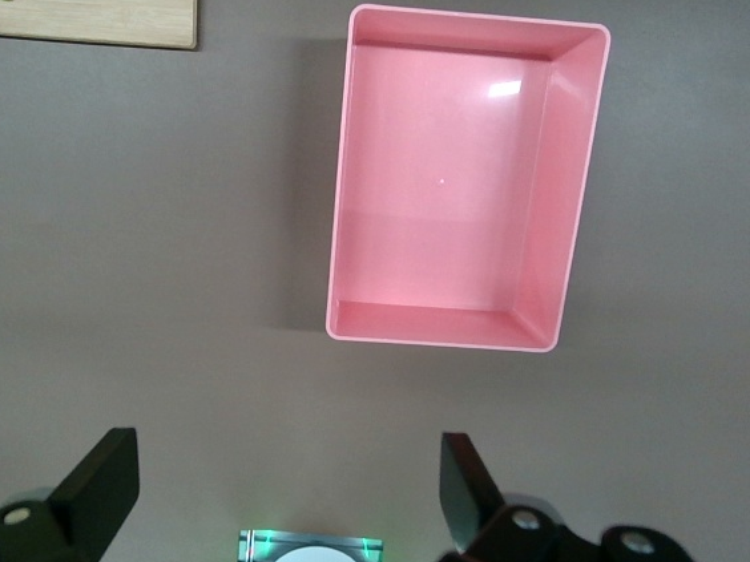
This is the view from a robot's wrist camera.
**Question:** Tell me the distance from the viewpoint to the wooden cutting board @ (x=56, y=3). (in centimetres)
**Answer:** 53.0 cm

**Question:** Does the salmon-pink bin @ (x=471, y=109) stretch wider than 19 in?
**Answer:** no

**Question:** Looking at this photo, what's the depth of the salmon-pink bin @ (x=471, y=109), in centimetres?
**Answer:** 56.6 cm

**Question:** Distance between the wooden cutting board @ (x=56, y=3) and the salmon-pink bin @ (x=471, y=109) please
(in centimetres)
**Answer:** 45.4 cm

